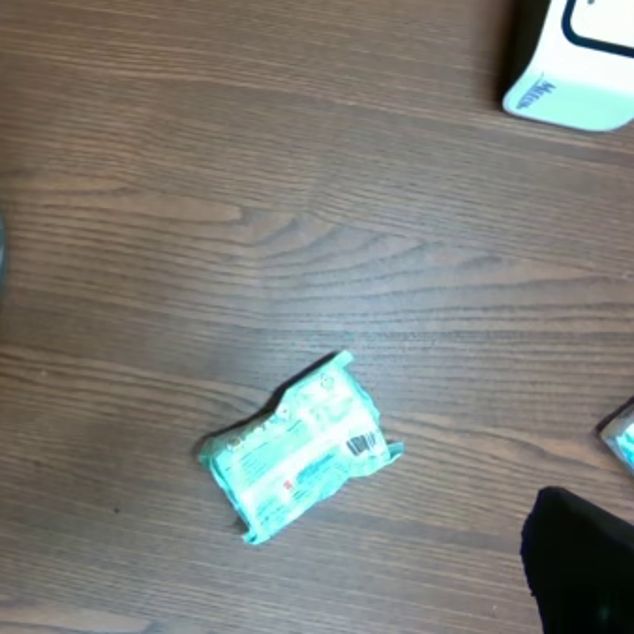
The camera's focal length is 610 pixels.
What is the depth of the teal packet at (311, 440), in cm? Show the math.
True size ≈ 11.0 cm
Edges: (225, 494), (372, 403)
Apparent size = sqrt((372 - 225)^2 + (494 - 403)^2) = 173 px
Distance from the camera = focal length * true size / apparent size = 610 * 11.0 / 173 = 38.8 cm
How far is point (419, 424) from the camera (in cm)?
41.8
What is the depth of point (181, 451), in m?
0.410
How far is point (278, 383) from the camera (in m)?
0.417
